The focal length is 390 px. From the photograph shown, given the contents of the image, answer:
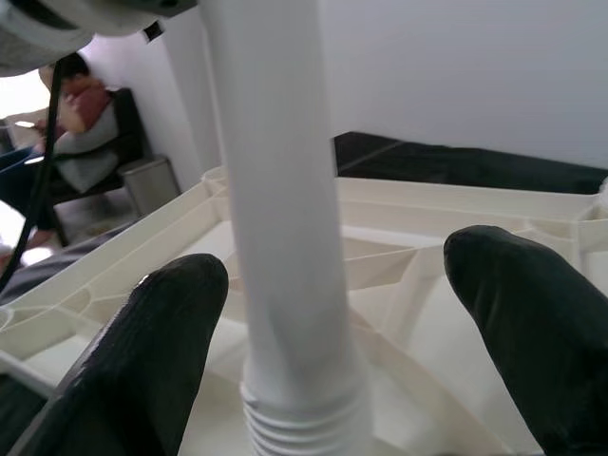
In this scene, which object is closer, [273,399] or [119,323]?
[119,323]

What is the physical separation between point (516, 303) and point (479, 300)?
0.012m

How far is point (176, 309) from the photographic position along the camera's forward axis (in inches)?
2.89

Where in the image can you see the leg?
(286,237)

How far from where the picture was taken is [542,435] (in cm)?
6.8

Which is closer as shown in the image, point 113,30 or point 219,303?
point 219,303

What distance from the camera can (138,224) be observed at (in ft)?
1.099

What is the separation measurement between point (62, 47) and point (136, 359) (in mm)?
179

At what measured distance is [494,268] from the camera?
0.268 ft

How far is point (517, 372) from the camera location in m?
0.072

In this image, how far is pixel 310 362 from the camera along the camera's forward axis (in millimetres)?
107

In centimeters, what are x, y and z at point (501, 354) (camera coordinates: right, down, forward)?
(3.9, 2.6, 7.8)

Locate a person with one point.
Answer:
[80, 104]

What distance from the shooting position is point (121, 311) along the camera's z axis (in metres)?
0.068

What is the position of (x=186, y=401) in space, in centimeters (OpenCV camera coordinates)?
(-2.2, 3.3, 7.1)

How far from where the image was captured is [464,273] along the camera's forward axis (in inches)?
3.60

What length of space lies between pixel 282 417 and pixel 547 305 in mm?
73

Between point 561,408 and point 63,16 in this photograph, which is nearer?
point 561,408
